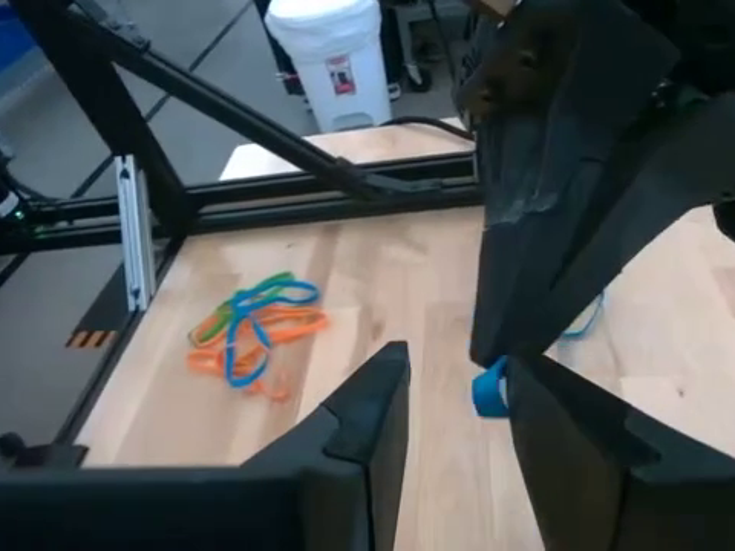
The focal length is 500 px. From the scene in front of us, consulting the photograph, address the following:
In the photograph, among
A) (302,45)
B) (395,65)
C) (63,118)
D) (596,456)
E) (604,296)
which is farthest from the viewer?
(63,118)

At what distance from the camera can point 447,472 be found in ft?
1.047

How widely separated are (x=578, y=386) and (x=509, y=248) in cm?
4.0

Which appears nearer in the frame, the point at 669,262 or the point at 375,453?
the point at 375,453

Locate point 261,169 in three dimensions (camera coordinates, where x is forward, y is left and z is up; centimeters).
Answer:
(64.9, 13.4, 13.6)

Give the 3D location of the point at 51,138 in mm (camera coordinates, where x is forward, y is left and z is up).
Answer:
(2866, 1723, 751)

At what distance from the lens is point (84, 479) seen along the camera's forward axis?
36 millimetres

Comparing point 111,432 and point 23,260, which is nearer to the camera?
point 111,432

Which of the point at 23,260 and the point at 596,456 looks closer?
the point at 596,456

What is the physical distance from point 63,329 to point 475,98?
2.004 meters

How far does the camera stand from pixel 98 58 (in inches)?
17.42

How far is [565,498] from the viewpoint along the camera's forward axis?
0.072 m

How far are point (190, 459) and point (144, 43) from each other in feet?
1.130

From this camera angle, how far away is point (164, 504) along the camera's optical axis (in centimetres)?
3.6

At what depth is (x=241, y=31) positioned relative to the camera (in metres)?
3.550

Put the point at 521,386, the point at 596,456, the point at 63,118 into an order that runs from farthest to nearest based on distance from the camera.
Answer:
1. the point at 63,118
2. the point at 521,386
3. the point at 596,456

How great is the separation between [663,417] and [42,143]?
331.6 centimetres

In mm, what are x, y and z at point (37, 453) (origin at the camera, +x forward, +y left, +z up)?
(401, 252, -137)

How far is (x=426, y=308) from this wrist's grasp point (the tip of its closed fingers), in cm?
31.6

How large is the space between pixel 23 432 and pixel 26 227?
3.859 feet

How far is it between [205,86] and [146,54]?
0.052 m

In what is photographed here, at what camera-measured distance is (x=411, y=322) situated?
0.415 meters

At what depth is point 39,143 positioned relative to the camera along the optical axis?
9.401 feet

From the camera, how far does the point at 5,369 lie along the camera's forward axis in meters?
1.721

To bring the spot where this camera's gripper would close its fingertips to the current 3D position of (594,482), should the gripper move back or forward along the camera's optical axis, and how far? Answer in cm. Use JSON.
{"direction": "back", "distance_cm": 4.5}

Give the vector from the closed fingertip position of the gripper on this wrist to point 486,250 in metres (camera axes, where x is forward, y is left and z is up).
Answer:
(0.014, -0.009, 0.025)

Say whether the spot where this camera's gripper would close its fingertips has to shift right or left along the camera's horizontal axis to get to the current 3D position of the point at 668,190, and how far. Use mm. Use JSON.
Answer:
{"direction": "right", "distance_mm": 47}
